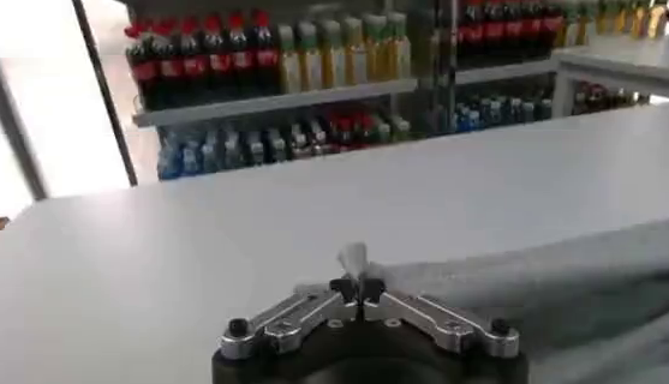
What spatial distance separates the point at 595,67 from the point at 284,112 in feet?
3.245

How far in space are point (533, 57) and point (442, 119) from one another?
44.5 centimetres

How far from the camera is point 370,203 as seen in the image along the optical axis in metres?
0.404

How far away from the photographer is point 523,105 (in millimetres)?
1427

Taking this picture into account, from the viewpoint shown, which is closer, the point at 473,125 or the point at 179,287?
the point at 179,287

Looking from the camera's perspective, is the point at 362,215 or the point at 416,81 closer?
the point at 362,215

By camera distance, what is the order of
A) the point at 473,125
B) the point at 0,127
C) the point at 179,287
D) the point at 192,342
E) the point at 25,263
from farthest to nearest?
the point at 0,127, the point at 473,125, the point at 25,263, the point at 179,287, the point at 192,342

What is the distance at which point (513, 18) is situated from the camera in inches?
51.66

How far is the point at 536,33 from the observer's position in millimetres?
1342

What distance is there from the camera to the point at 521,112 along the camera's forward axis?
1.423 metres

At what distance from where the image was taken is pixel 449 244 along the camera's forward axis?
32.8cm

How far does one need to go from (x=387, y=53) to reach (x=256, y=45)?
411 millimetres

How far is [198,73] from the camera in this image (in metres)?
1.161

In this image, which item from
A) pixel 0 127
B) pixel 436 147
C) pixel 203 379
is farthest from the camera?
pixel 0 127

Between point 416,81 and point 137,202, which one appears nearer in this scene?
point 137,202

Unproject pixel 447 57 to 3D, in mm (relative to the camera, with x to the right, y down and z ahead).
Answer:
(334, -400, 1167)

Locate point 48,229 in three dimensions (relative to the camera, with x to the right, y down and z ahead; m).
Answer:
(-0.300, 0.040, 0.411)

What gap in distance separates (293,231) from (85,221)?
23.5 cm

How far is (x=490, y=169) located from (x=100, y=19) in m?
1.539

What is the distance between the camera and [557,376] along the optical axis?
20.4 centimetres

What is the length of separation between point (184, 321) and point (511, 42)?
55.71 inches

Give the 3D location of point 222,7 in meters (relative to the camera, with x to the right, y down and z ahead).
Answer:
(-0.395, -0.652, 1.385)

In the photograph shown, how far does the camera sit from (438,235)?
34.2 centimetres
